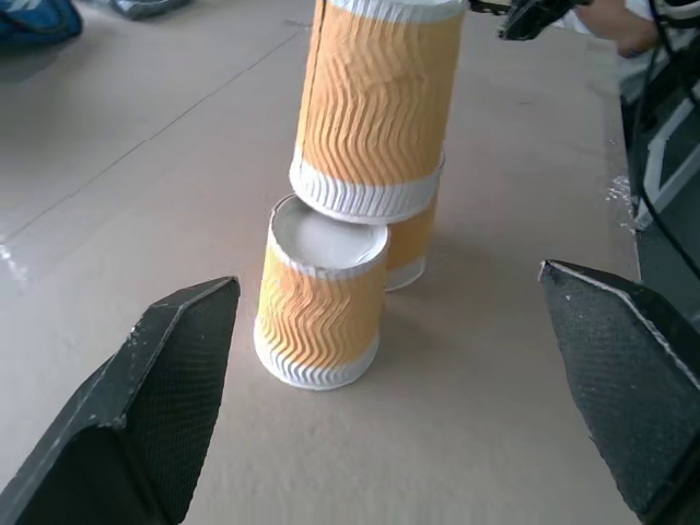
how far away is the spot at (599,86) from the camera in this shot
0.522 m
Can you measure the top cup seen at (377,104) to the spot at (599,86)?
0.497 m
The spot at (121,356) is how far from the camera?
0.065 m
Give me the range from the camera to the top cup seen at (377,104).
0.158 m
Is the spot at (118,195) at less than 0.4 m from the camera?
Yes
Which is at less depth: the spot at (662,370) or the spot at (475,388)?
The spot at (662,370)
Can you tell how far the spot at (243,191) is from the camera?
0.320 m
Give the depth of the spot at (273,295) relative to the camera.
0.195 m
